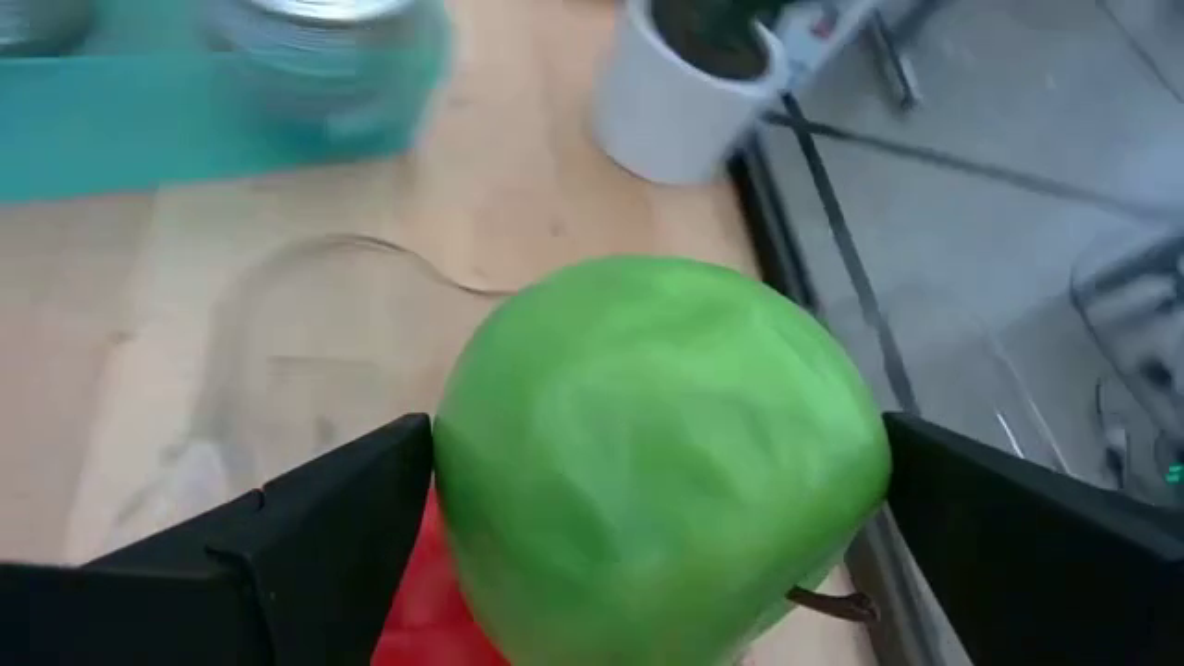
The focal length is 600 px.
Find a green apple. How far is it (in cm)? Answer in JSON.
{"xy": [659, 454], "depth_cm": 7.6}
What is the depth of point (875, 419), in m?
0.091
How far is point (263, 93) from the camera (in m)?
0.233
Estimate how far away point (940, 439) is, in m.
0.091
